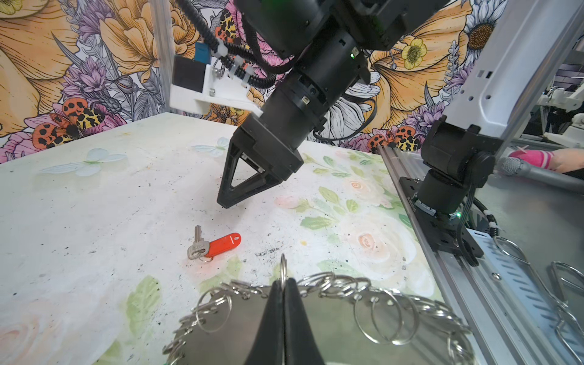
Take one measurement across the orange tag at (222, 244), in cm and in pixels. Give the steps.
Actual size ≈ 4.1 cm
Edge pixels: (209, 250), (240, 237)
Size in pixels = √((240 − 209)² + (250 − 237)²) = 34 px
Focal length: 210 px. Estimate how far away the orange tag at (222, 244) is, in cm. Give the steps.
Depth = focal length × actual size / size in pixels = 210 × 4.1 / 34 = 25.3 cm
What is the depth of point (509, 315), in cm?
23.3
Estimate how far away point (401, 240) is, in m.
0.310
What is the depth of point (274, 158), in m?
0.186
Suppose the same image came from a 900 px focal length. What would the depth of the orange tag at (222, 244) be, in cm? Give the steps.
Depth = focal length × actual size / size in pixels = 900 × 4.1 / 34 = 108.5 cm
